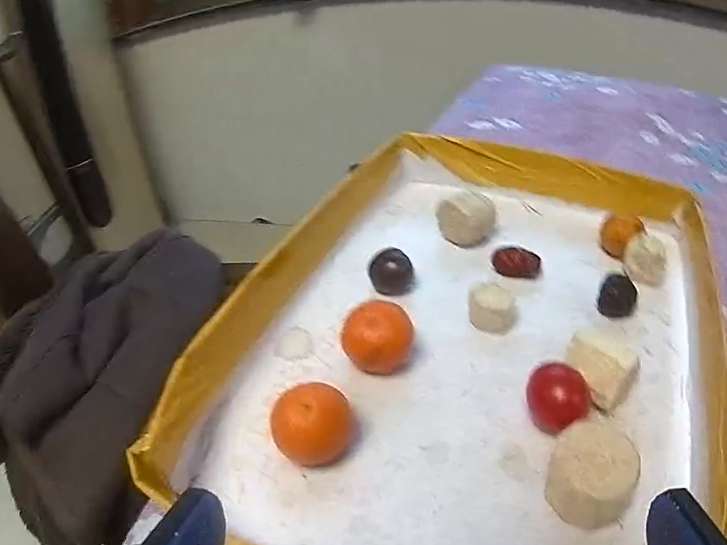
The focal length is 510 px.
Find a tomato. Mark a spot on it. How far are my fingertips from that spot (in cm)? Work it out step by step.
Where the fingertips would meet: at (432, 476), depth ~ 13.1 cm
Tomato: at (557, 397), depth ~ 21.4 cm
Forward = object depth - fingertip depth = 21.4 - 13.1 = 8.3 cm
Right of the fingertips ~ 5.3 cm
Down from the fingertips ~ -1.2 cm
Distance = sqrt(forward**2 + right**2 + down**2) = sqrt(8.3**2 + 5.3**2 + (-1.2)**2) = 9.9 cm
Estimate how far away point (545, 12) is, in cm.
111.7
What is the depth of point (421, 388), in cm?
24.6
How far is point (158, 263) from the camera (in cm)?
71.9
